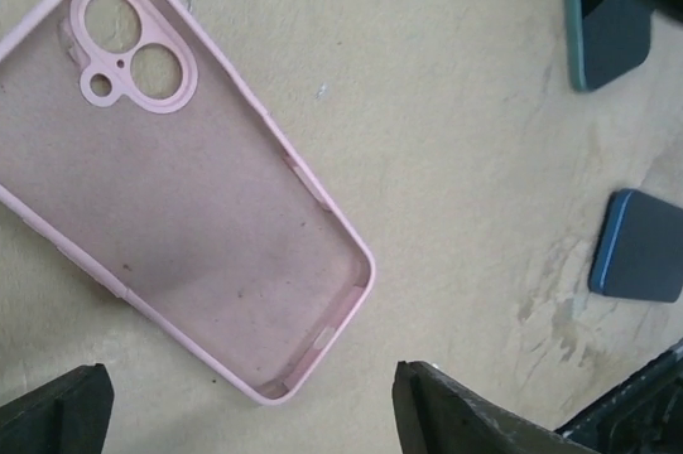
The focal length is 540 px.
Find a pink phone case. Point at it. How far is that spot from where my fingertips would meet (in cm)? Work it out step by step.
Where the fingertips would meet: at (253, 374), depth: about 14.8 cm
Pink phone case: at (155, 189), depth: about 17.7 cm
Ahead = object depth - fingertip depth = 17.7 - 14.8 = 2.9 cm
Right of the fingertips: about -3.3 cm
Down from the fingertips: about -5.5 cm
Straight-line distance = sqrt(ahead^2 + right^2 + down^2) = sqrt(2.9^2 + (-3.3)^2 + (-5.5)^2) = 7.0 cm
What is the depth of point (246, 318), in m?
0.208
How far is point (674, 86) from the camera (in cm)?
36.7
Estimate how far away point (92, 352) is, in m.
0.176
